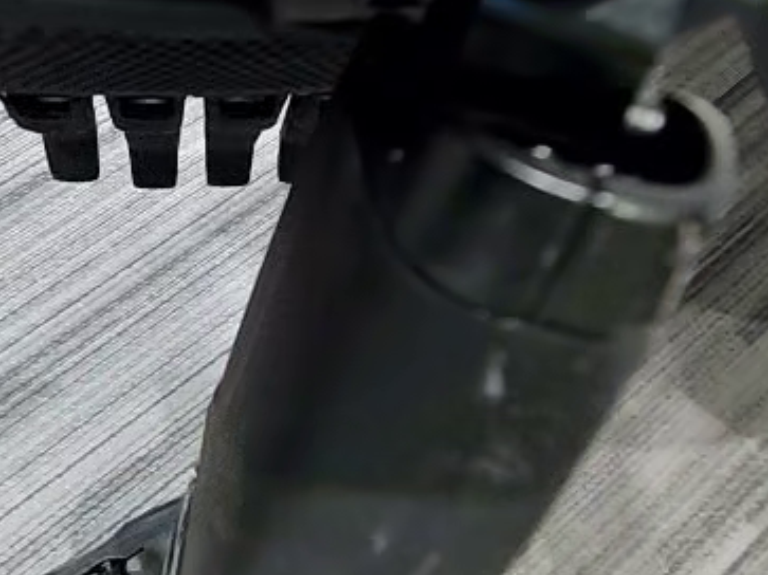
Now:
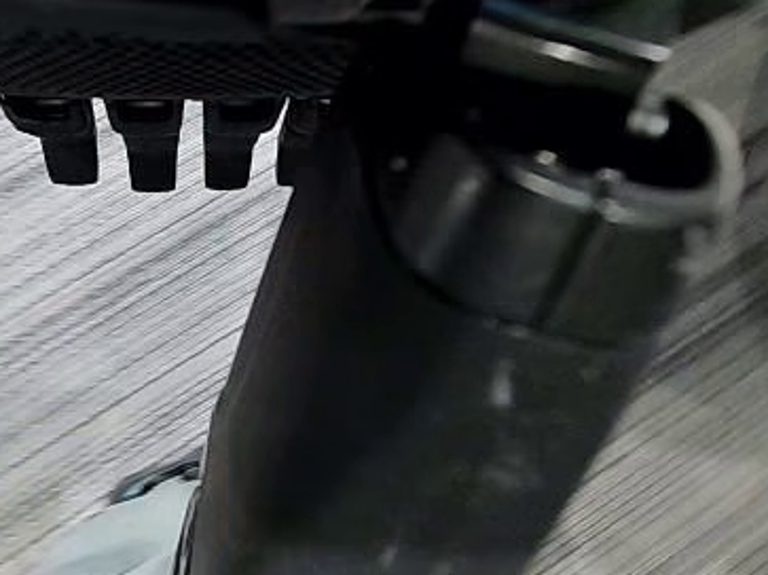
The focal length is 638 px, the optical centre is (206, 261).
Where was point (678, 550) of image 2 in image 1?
[613, 538]
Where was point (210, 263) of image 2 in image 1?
[177, 298]
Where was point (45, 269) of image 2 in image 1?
[4, 317]
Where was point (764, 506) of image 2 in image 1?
[682, 490]
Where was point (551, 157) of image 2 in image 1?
on the gripper
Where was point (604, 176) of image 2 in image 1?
on the gripper
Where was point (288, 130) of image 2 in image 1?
on the gripper
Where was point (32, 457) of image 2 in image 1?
[6, 516]
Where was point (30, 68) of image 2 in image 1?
on the gripper
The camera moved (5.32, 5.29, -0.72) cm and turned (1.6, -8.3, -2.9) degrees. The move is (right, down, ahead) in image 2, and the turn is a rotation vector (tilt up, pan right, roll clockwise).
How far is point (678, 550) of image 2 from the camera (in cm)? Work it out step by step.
Same point in image 1: (613, 538)
Lens distortion: small
Without the rotation = (613, 538) rotated by (-1.6, 8.3, 2.9) degrees = (747, 618)
Disparity in x = 747 − 678 = 69 px
Pixels from centre = 747 − 206 = 541 px
Depth = (focal length × move right − pixels from centre × move ahead) / disparity = (638 × 5.32 − 541 × (-0.72)) / 69 = (3394.16 − (-389.52)) / 69 = 3783.68 / 69 = 54.8 cm
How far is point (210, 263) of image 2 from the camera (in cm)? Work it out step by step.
Same point in image 1: (177, 298)
Lens distortion: small
Without the rotation = (177, 298) rotated by (-1.6, 8.3, 2.9) degrees = (267, 317)
Disparity in x = 267 − 210 = 57 px
Pixels from centre = 267 − 206 = 61 px
Depth = (focal length × move right − pixels from centre × move ahead) / disparity = (638 × 5.32 − 61 × (-0.72)) / 57 = (3394.16 − (-43.92)) / 57 = 3438.08 / 57 = 60.3 cm
